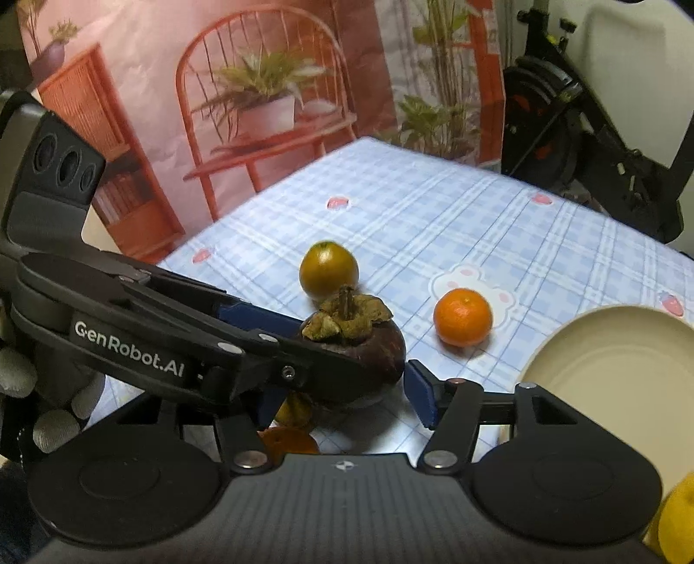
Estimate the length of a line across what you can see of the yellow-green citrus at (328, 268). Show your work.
Real size ≈ 4.2 cm
Edge pixels: (300, 283), (354, 256)
Apparent size = sqrt((354 - 300)^2 + (283 - 256)^2) = 60 px
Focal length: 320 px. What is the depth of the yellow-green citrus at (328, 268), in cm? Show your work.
Depth = focal length * real size / apparent size = 320 * 4.2 / 60 = 22.4 cm
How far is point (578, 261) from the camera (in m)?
0.215
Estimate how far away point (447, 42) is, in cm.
65.7
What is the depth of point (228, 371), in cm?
7.5
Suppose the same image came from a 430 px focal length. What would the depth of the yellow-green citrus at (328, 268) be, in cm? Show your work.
Depth = focal length * real size / apparent size = 430 * 4.2 / 60 = 30.1 cm
